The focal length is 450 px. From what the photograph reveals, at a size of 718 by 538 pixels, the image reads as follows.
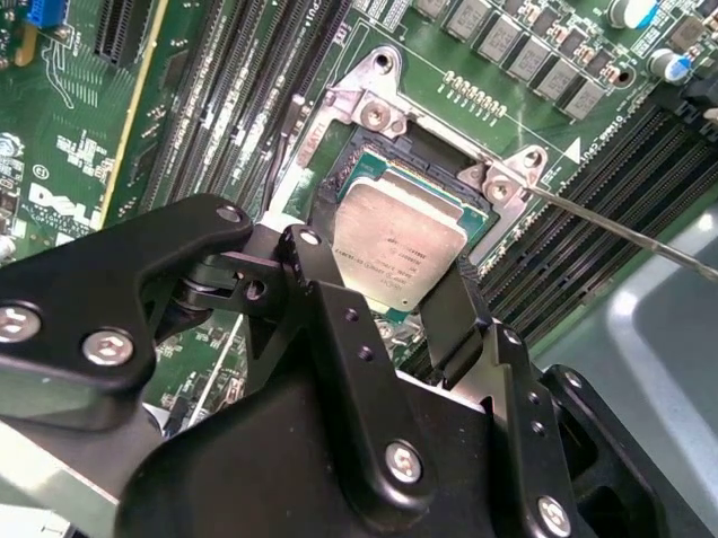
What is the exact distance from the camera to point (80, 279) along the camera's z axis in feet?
0.229

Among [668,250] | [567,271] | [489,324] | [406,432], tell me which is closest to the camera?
[406,432]

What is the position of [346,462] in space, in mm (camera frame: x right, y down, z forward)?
(-2, 28, 64)

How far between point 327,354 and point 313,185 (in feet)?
0.270

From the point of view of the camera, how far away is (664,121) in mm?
133

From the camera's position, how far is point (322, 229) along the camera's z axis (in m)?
0.129

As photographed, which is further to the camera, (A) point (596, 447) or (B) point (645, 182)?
(B) point (645, 182)

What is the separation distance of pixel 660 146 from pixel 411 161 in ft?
0.247

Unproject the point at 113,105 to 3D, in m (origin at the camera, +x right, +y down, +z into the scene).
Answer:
(-0.076, -0.051, 0.137)

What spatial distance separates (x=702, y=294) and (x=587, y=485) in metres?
0.087

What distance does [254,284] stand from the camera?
11.0 centimetres

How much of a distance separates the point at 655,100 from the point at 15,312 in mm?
158

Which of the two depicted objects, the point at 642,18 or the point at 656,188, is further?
the point at 656,188

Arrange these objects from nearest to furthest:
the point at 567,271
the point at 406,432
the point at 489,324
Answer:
1. the point at 406,432
2. the point at 489,324
3. the point at 567,271

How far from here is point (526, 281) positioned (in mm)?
167

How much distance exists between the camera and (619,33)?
0.121 metres

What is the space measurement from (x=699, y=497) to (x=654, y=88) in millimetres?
115

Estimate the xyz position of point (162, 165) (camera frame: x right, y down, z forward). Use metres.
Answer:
(-0.064, -0.034, 0.144)

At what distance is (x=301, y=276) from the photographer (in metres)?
0.099

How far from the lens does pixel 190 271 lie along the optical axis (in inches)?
3.94

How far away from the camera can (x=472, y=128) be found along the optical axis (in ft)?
0.450

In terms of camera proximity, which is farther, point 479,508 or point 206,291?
point 206,291

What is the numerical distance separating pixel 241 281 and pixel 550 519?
7.8 cm
